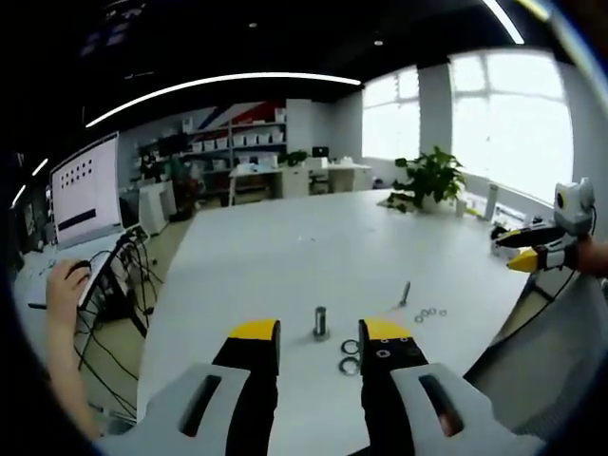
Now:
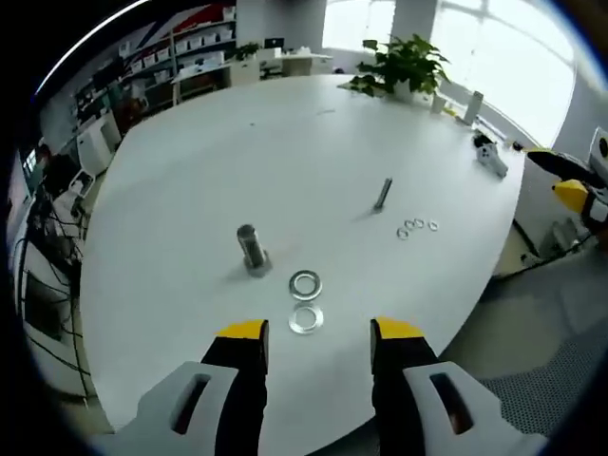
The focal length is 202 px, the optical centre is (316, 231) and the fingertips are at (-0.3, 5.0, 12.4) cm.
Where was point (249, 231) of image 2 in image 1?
[322, 310]
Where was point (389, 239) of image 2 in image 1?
[408, 323]
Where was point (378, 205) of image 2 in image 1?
[402, 301]
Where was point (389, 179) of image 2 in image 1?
[409, 281]
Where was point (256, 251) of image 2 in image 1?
[323, 324]
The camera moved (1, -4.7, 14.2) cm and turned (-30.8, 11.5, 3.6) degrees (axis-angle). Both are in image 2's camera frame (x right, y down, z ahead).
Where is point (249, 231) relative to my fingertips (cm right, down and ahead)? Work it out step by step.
In image 1: (322, 310)
Lens distortion: too large to triangulate
Depth by eye ≈ 18.1 cm
Right of the camera ≈ -6.3 cm
Down from the camera ≈ 0.0 cm
From the fingertips = (right, down, depth) - fingertips = (-6.3, 0.0, 18.1) - (-0.3, 5.0, 12.4) = (-6.0, -5.0, 5.7) cm
Is that point where the fingertips would close? no
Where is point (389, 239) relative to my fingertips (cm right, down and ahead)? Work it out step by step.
In image 1: (408, 323)
Lens distortion: too large to triangulate
Depth by eye ≈ 26.5 cm
Right of the camera ≈ 9.9 cm
Down from the camera ≈ 1.1 cm
From the fingertips = (right, down, depth) - fingertips = (9.9, 1.1, 26.5) - (-0.3, 5.0, 12.4) = (10.2, -3.9, 14.1) cm
Is that point where the fingertips would close? no
